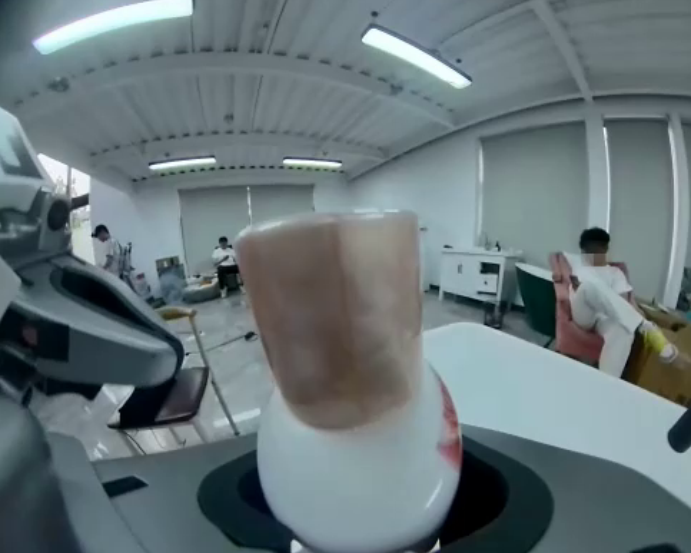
Measured from the camera, point 461,142 sits behind point 575,298 by seven feet.
Measured from the camera, point 251,178 sits behind point 346,128 by five feet.
Measured from the camera, point 232,151 sits behind point 564,305 by ten feet.
The image puts point 492,232 at a depth of nine feet.
As the crow flies, point 461,142 to point 346,128 is six feet.
In the real scene, point 575,298 and point 232,151 are separated by eighteen feet, point to point.
